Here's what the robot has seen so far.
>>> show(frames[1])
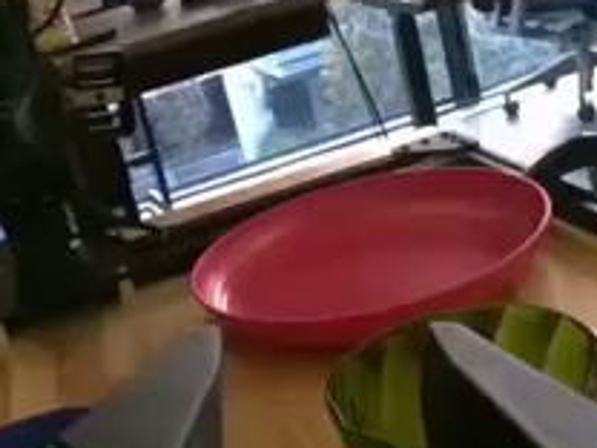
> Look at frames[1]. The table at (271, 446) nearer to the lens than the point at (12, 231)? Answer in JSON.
{"answer": true}
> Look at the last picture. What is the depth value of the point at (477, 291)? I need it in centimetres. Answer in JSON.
{"answer_cm": 57.5}
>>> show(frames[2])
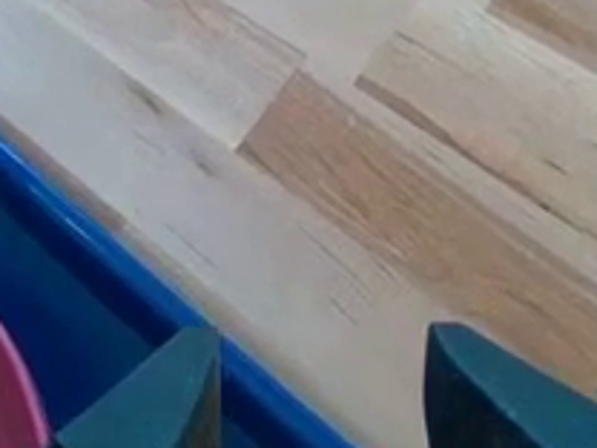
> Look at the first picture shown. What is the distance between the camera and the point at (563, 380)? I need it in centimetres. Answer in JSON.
{"answer_cm": 30.7}
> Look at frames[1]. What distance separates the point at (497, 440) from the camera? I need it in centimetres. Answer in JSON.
{"answer_cm": 8.4}
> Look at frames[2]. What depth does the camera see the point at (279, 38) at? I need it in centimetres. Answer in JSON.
{"answer_cm": 34.7}
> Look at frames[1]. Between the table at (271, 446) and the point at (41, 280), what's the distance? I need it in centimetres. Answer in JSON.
{"answer_cm": 31.5}
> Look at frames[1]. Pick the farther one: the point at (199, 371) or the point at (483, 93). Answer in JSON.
{"answer": "point at (483, 93)"}
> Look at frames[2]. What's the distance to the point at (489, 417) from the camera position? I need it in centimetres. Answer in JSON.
{"answer_cm": 8.6}
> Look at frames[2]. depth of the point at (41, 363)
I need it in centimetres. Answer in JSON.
{"answer_cm": 34.4}
